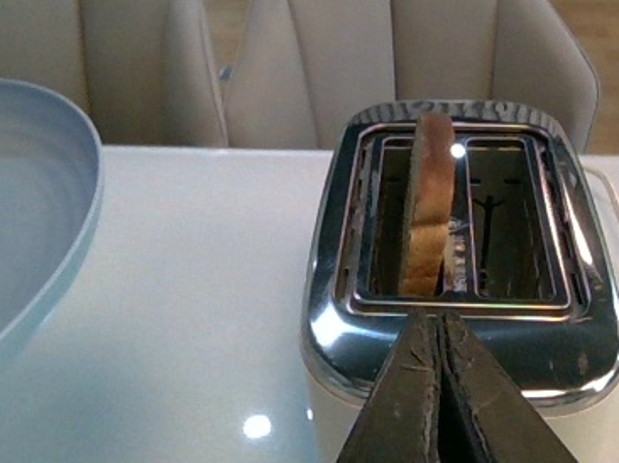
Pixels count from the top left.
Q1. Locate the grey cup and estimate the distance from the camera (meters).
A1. not in view

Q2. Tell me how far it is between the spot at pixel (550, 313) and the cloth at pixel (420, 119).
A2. not in view

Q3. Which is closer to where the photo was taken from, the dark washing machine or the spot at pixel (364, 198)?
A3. not in the image

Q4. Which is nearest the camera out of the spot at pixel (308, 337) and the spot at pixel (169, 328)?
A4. the spot at pixel (308, 337)

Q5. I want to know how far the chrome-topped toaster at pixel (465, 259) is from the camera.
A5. 0.336m

